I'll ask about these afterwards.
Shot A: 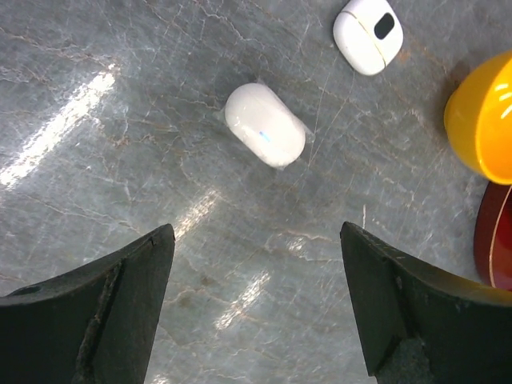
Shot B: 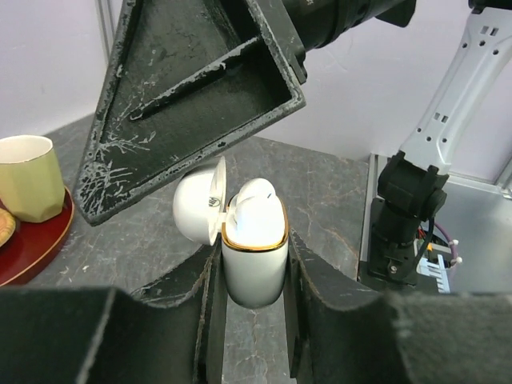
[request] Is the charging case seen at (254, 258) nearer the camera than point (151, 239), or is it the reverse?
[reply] The nearer one is the charging case seen at (254, 258).
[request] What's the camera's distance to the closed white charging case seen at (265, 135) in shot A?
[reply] The depth is 21.8 cm.
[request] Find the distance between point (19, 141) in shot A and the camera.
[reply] The depth is 19.2 cm.
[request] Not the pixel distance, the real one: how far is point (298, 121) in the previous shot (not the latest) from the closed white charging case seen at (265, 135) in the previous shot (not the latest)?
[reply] About 2.9 cm apart.
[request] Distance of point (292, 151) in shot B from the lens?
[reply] That's 74.8 cm.
